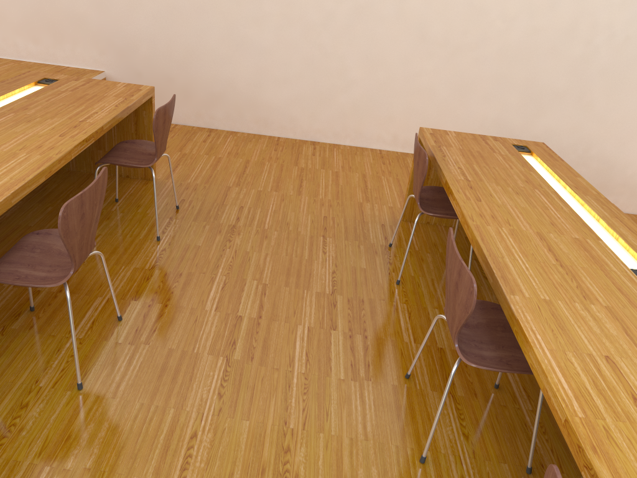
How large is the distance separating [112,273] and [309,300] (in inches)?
36.8

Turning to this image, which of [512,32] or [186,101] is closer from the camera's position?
[512,32]

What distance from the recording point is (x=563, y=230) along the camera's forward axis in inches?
85.0

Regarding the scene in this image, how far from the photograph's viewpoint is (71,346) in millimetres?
2116

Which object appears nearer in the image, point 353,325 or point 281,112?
point 353,325

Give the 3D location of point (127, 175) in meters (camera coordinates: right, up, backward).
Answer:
(-1.25, 0.41, -3.61)

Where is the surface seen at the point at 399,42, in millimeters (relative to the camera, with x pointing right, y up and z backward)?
(650, 1576, -4416)

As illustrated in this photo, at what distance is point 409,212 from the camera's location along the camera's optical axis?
3.50 m

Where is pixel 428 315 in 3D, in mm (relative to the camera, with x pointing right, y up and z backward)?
(521, -363, -2604)

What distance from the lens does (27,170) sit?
2051 millimetres

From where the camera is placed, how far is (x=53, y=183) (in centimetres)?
339

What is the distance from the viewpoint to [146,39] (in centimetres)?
445

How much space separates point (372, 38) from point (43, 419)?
3658 millimetres

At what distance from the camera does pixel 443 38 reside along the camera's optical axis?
4399mm

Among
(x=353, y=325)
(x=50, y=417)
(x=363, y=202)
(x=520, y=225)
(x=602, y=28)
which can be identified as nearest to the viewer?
(x=50, y=417)

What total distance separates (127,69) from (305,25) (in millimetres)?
1521

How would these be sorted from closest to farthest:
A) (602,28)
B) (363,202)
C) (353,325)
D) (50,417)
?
(50,417) → (353,325) → (363,202) → (602,28)

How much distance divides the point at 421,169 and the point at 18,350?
1857mm

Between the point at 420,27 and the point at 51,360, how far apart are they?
3.62 m

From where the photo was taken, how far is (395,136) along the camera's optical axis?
4771 mm

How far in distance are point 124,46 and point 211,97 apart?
2.59 ft

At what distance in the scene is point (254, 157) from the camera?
4.26m

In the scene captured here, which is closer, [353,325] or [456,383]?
[456,383]
